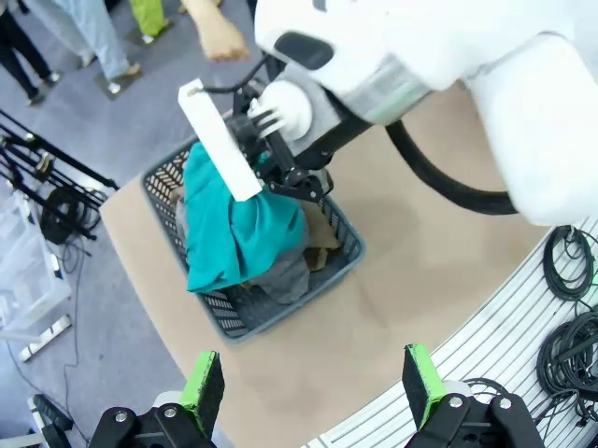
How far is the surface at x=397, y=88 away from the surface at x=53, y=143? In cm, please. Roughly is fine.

approx 243cm

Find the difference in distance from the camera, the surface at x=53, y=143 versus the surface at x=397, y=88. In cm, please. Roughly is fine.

Around 166cm, I think.

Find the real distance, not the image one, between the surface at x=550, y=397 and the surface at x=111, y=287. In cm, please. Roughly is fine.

I'd say 178cm.

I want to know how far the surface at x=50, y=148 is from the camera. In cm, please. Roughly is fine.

Depth: 110cm.

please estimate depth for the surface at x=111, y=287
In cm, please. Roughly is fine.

I'd estimate 150cm.

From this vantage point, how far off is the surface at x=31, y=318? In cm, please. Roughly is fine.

Estimated at 139cm.

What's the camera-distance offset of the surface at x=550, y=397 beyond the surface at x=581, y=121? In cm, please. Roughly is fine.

39cm.

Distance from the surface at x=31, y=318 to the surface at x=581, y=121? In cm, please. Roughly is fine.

I'd say 212cm.

